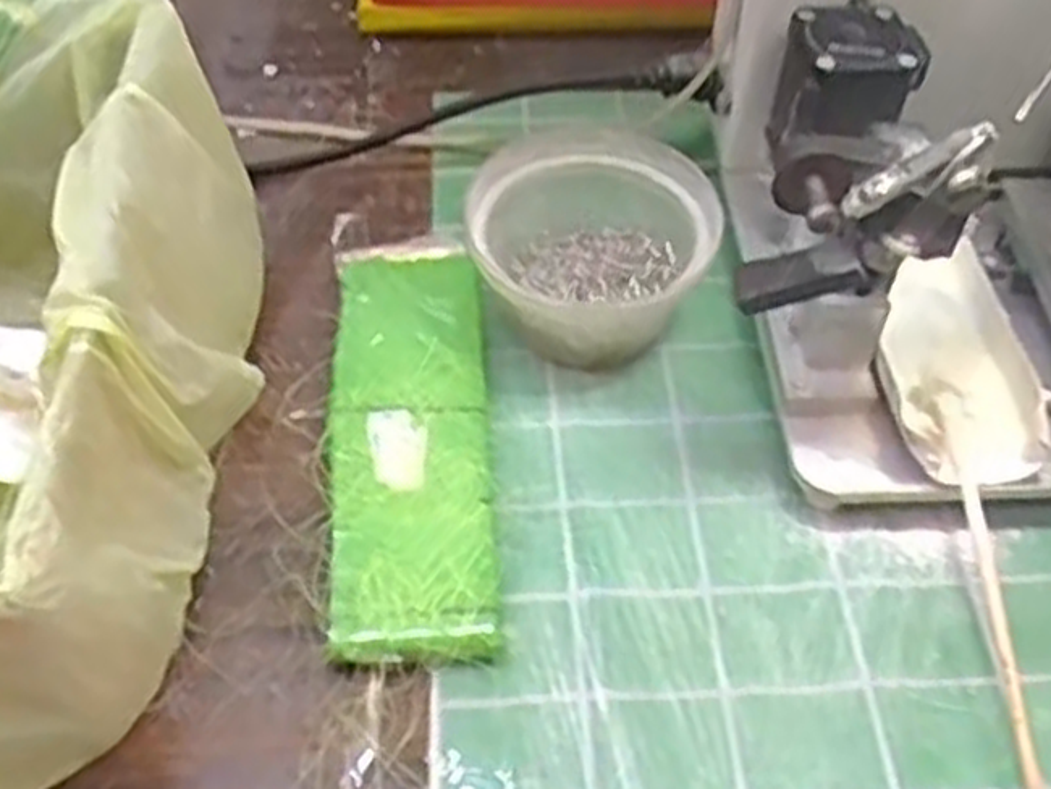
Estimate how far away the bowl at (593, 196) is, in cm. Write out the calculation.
Edges: (465, 224), (725, 224)
Physical size ≈ 10.5 cm
Apparent size = 725 − 465 = 260 px
Focal length ≈ 1190 px
Depth = focal length × physical size / apparent size = 1190 × 10.5 / 260 = 48.1 cm
